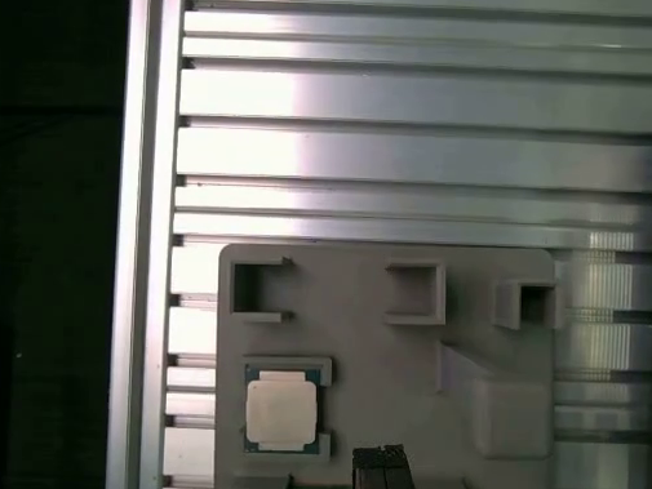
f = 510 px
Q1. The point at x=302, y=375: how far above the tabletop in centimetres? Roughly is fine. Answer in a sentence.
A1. The point at x=302, y=375 is 2 cm above the tabletop.

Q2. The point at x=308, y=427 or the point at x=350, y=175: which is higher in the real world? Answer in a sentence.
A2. Of the point at x=308, y=427 and the point at x=350, y=175, the point at x=308, y=427 is higher.

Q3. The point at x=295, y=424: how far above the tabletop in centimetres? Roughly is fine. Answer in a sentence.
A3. Relative to the tabletop, the height of the point at x=295, y=424 is 2 cm.

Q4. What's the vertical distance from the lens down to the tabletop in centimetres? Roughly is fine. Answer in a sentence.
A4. The camera is 34 cm above the tabletop.

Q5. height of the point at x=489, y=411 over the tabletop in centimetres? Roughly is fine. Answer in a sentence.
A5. Measured up from the tabletop, the point at x=489, y=411 is at 15 cm.

